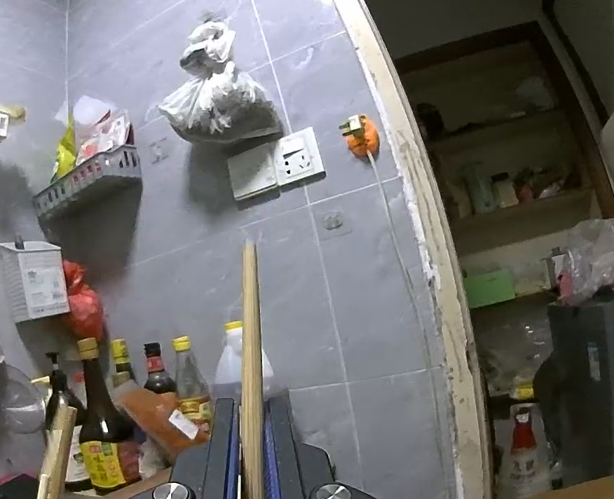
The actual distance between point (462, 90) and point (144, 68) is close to 1566 millimeters.
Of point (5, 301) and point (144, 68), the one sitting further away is point (144, 68).
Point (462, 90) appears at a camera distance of 1918 millimeters.
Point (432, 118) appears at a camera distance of 1936 millimeters.
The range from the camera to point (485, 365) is 1728 millimeters.
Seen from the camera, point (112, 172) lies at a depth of 782 millimeters.
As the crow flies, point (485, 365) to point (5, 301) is 1772 millimeters.
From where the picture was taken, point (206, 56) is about 724 millimeters away.
